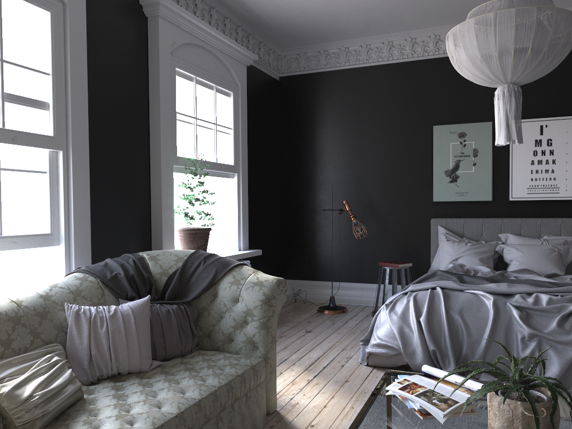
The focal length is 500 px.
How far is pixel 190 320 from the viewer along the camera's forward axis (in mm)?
3495

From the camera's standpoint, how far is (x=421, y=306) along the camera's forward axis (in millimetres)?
4450

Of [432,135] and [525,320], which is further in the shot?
[432,135]

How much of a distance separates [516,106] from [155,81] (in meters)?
3.26

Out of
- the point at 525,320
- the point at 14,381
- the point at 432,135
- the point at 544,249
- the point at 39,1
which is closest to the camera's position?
the point at 14,381

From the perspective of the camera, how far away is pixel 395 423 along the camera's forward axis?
2026 millimetres

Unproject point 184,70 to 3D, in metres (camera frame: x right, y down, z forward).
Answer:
(-1.07, -1.62, 5.21)

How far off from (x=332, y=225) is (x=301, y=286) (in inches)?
42.5

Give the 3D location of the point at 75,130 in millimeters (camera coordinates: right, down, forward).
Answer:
(-1620, -720, 3815)

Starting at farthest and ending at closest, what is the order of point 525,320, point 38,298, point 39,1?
point 525,320 → point 39,1 → point 38,298

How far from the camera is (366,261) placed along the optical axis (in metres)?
7.35

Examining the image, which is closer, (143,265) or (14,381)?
(14,381)

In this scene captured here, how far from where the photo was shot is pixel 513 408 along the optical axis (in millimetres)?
1760

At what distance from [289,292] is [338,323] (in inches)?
67.5

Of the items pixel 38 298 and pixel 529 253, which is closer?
pixel 38 298

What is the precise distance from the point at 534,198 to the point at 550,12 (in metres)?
4.06

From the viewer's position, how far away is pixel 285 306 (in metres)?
7.31

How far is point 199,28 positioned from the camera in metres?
5.30

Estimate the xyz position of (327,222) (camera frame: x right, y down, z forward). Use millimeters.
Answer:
(635, -36, 7559)

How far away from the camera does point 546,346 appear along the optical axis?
12.8 ft

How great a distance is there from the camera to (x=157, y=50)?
478 centimetres

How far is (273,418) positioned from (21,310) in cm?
176

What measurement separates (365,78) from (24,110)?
5027mm
